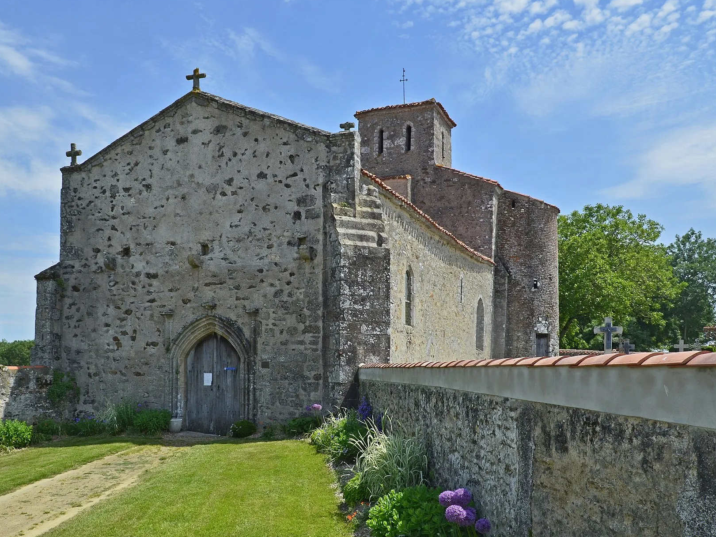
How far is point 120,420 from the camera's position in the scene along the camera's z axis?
14140mm

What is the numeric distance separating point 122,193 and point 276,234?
13.6 feet

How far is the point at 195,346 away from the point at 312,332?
3036 mm

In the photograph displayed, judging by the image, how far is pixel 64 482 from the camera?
32.3 ft

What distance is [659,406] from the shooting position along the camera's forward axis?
3265mm

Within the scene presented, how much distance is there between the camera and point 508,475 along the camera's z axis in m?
5.00

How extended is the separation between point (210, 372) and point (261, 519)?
7.51 metres

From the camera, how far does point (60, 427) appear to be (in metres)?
14.1

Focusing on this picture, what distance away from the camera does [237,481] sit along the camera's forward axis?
9336 mm

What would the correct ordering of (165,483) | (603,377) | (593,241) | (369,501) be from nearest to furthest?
(603,377) < (369,501) < (165,483) < (593,241)

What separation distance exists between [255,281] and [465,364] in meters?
8.67

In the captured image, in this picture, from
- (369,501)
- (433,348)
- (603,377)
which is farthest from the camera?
(433,348)

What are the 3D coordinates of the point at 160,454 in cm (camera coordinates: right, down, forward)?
(-371, 349, 1184)

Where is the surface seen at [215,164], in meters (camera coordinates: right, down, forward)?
(-3.27, -2.40, 14.57)

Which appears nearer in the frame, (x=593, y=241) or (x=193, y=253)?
(x=193, y=253)

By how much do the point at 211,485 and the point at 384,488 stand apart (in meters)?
3.19

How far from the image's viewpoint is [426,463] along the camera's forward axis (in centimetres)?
718

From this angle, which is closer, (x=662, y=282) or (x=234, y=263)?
(x=234, y=263)

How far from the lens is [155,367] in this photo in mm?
14558

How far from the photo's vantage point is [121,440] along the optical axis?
13211 millimetres

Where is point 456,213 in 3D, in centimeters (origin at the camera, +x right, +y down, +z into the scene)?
(387, -214, 2520)

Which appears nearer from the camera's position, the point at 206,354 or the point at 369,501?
the point at 369,501

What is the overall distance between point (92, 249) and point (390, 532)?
11.9 m
